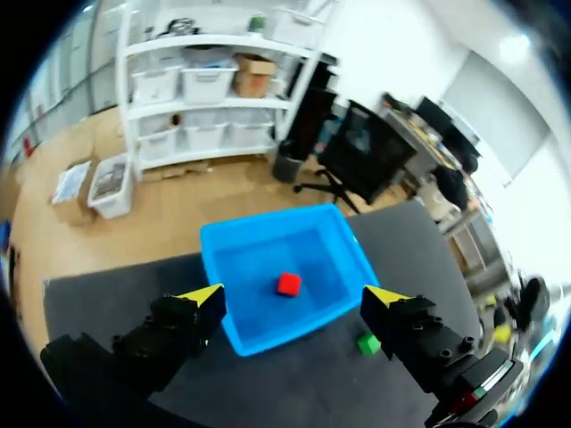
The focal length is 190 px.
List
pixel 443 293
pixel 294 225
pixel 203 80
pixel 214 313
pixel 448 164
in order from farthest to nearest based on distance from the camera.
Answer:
pixel 448 164, pixel 203 80, pixel 443 293, pixel 294 225, pixel 214 313

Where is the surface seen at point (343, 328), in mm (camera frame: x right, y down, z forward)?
(85, 190, 276)

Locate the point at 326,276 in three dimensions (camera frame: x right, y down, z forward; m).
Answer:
(0.060, 0.105, 0.322)

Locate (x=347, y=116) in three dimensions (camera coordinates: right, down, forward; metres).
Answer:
(0.283, -0.534, 0.855)

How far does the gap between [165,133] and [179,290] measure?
1.097 metres

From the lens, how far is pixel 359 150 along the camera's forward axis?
959mm

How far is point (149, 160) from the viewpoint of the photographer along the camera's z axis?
3.274ft

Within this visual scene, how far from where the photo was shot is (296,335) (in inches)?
7.38

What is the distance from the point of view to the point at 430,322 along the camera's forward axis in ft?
0.185

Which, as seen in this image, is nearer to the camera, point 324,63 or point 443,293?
point 443,293

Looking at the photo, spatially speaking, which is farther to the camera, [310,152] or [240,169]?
[310,152]

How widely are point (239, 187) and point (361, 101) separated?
5.492 ft

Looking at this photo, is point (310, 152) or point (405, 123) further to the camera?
point (405, 123)

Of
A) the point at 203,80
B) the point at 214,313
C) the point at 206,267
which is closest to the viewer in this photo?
the point at 214,313

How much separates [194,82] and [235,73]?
0.350 meters

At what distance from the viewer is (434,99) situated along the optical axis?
185.8cm

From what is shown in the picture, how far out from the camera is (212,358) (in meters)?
0.189

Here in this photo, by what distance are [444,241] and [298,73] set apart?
1512 millimetres

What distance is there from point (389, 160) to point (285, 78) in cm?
109.7

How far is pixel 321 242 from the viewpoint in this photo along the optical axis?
35.7 cm

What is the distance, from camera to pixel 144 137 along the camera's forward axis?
2.666 ft

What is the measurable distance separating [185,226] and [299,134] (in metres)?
1.170

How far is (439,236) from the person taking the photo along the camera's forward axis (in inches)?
21.68
